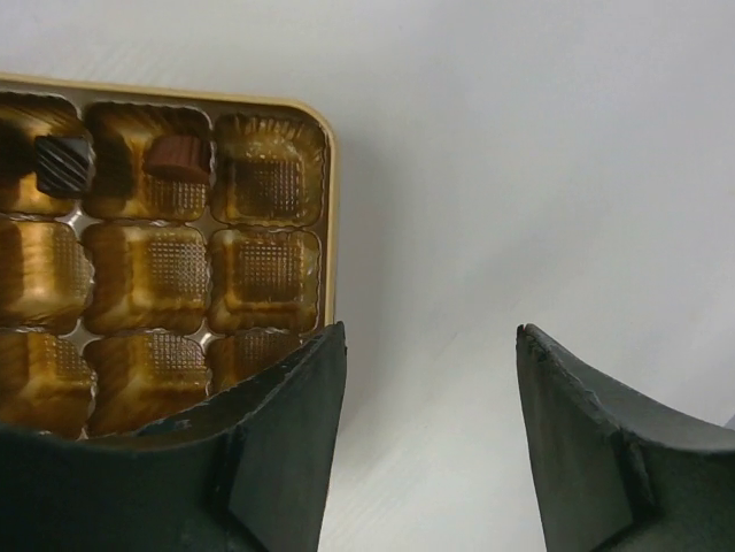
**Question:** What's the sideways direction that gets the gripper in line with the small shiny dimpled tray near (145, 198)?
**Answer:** Left.

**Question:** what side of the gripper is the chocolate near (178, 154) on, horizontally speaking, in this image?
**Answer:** Left.

